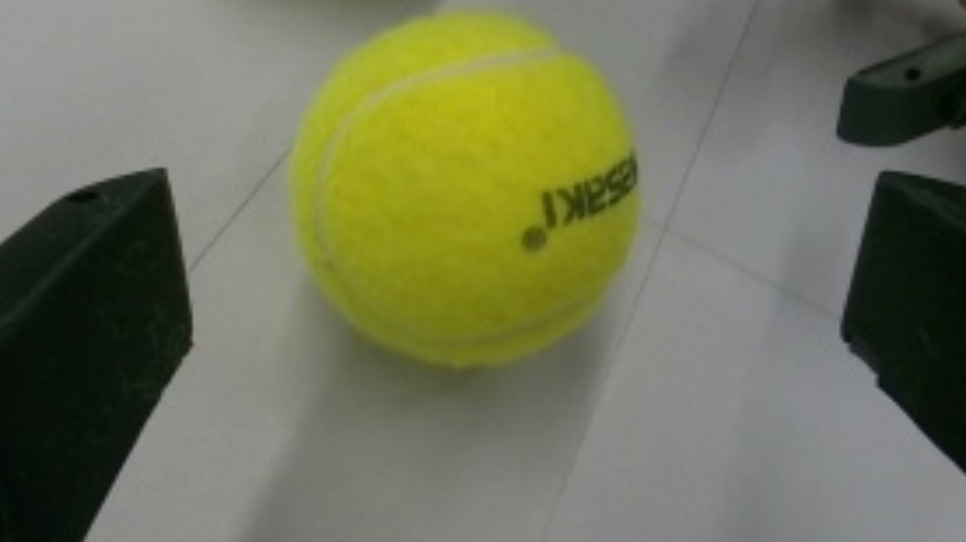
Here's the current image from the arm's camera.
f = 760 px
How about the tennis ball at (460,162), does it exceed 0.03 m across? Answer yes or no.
yes
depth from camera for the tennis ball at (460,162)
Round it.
5 in
